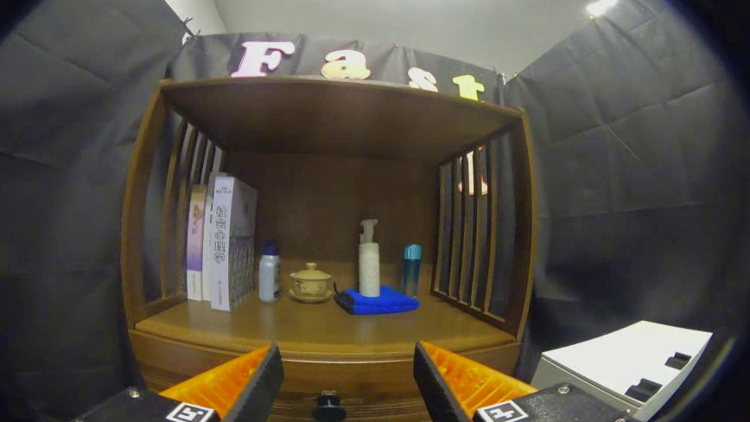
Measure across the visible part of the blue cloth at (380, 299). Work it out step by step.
Physical size ≈ 13.2 cm
Opposite edges: (338, 304), (408, 297)
Apparent size = sqrt((408 - 338)^2 + (304 - 297)^2) = 70 px
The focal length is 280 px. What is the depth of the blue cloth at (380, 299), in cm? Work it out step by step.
Depth = focal length * physical size / apparent size = 280 * 13.2 / 70 = 52.8 cm
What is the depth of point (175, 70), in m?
0.98
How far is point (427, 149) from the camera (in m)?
0.57
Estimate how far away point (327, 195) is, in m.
0.66
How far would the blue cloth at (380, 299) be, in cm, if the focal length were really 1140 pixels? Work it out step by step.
Depth = focal length * physical size / apparent size = 1140 * 13.2 / 70 = 215.0 cm
